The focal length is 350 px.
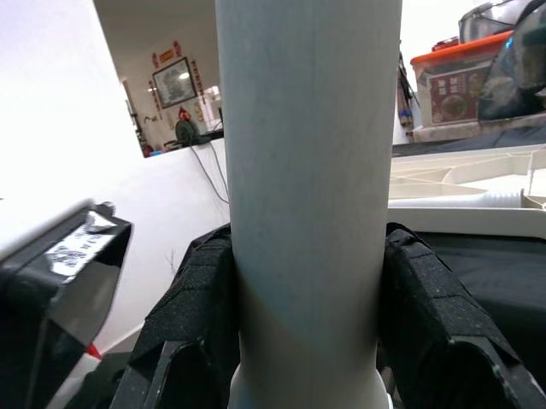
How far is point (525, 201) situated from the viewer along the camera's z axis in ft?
1.39

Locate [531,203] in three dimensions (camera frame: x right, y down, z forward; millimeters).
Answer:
(310, -1, 415)

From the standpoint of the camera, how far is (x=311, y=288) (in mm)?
70

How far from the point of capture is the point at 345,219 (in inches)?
2.61

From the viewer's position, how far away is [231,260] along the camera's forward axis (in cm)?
8.3

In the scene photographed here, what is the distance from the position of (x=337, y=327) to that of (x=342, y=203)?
0.089ft

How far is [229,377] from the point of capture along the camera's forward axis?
70mm

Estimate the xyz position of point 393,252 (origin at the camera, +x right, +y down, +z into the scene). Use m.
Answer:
(0.028, 0.011, 0.079)

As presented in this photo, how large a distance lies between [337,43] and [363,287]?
0.05 metres

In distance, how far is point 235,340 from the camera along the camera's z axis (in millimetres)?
80

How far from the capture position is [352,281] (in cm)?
7.1

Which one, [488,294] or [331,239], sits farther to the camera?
[488,294]

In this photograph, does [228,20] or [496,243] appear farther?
[496,243]

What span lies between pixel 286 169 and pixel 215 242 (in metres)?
0.03

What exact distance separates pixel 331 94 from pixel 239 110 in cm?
1.8

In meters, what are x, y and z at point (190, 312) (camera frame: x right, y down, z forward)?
(-0.015, 0.019, 0.063)

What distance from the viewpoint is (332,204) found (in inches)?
2.56

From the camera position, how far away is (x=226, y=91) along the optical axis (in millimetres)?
69

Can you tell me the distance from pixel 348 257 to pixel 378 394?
0.05m

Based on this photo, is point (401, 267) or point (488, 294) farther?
point (488, 294)
